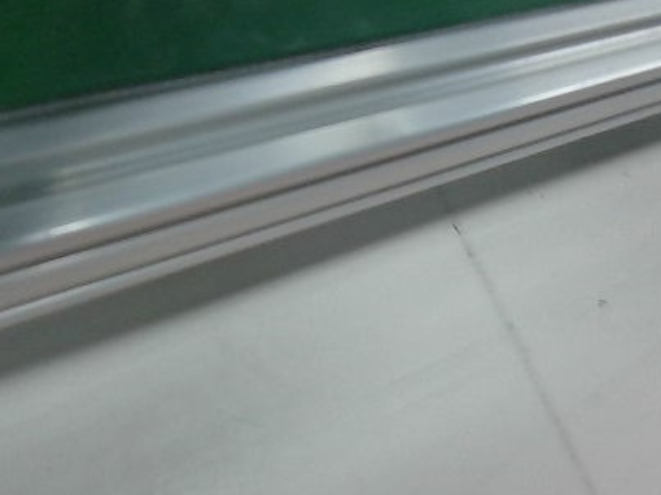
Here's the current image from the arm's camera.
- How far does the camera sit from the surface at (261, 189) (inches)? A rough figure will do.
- roughly 5 inches
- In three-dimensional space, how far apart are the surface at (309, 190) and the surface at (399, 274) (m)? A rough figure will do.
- roughly 0.23 metres
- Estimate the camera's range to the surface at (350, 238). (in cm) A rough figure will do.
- roughly 37 centimetres
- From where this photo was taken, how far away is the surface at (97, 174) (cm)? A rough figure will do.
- roughly 12 centimetres
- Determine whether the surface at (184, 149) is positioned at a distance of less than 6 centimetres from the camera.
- no
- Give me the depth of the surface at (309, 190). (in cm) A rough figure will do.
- roughly 14 centimetres
